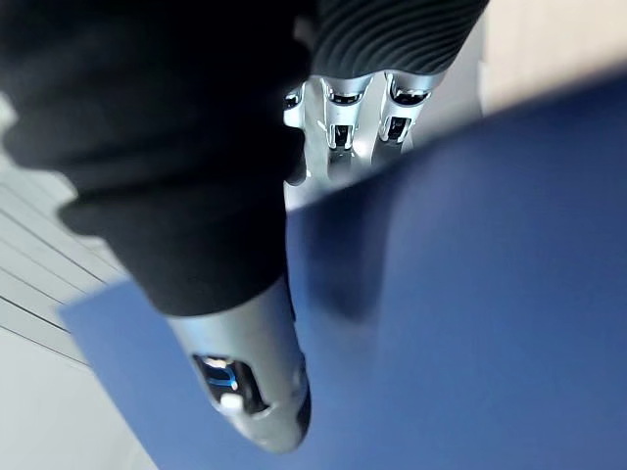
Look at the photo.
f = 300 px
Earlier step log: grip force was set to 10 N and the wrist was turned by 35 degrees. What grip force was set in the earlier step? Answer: 10 N
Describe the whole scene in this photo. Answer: A close-up view shows a robotic hand with black ribbed sleeves and silver fingers around a flat, smooth blue item. The blue item fills much of the right and lower part of the picture. Behind it are pale grey and white surfaces, with thin dark lines on the left and a beige area at the top right.
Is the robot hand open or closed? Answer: It looks partly closed, with a flat blue item between the thumb and the other fingers.
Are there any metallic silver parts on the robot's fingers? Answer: Yes, the fingers have silver metallic sections.
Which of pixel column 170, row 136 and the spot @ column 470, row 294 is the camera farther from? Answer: The more distant is the spot @ column 470, row 294.
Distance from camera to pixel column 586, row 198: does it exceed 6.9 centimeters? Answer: Yes
